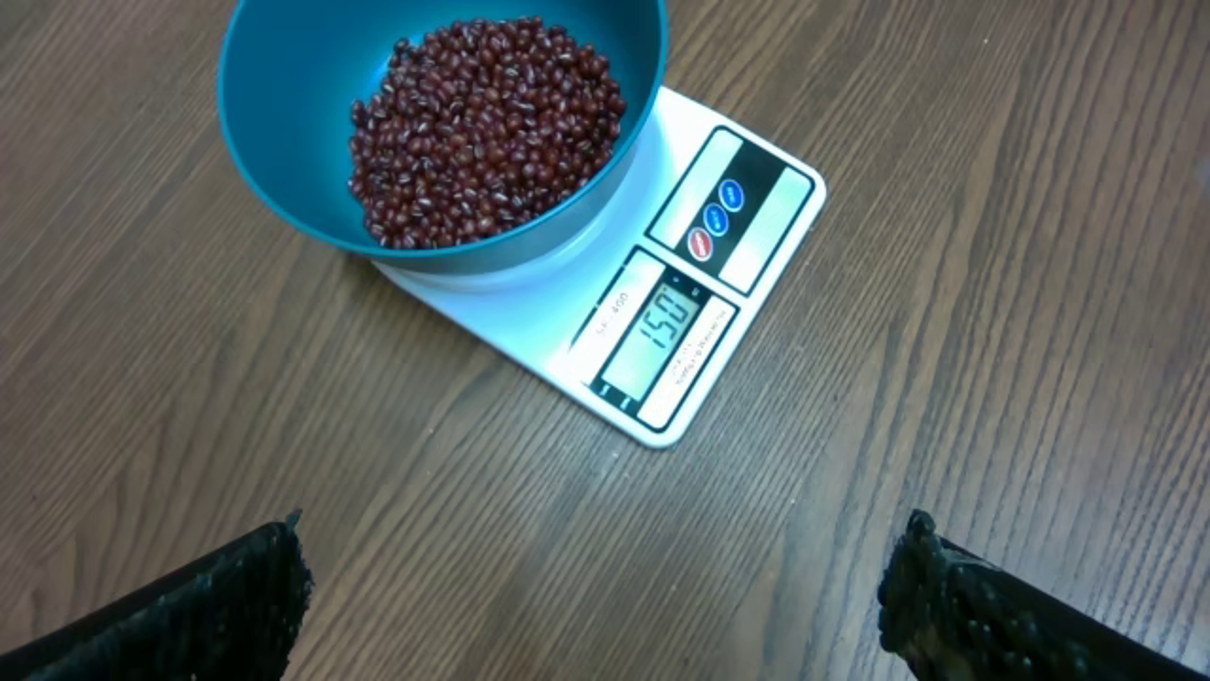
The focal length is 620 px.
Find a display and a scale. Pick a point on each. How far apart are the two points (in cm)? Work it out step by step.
Display: at (666, 318), depth ≈ 27.6 cm
Scale: at (619, 314), depth ≈ 27.7 cm
Offset across the image ≈ 2.1 cm
Depth offset = 27.7 - 27.6 = 0.1 cm
Total distance = sqrt(offset across the image^2 + depth offset^2) = sqrt(2.1^2 + 0.1^2) = 2.1 cm
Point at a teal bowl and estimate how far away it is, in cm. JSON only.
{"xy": [309, 46], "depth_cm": 26.1}
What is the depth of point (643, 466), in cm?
27.6
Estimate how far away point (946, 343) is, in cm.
27.8
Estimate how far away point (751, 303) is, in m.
0.277
